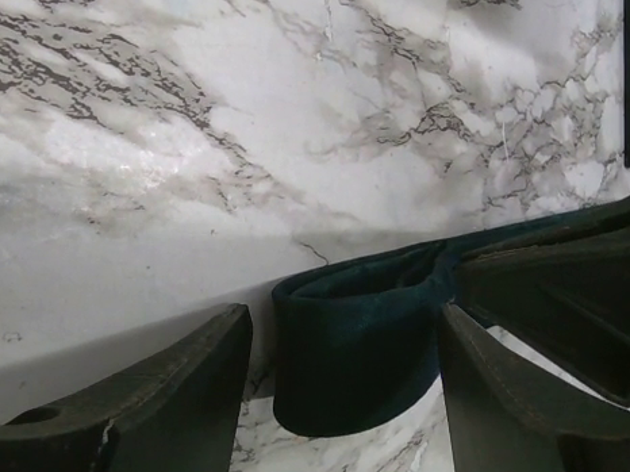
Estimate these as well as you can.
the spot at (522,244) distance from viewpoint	20.4 centimetres
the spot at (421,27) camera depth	21.4 centimetres
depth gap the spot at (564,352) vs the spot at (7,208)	7.6 centimetres
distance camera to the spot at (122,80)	13.2 centimetres
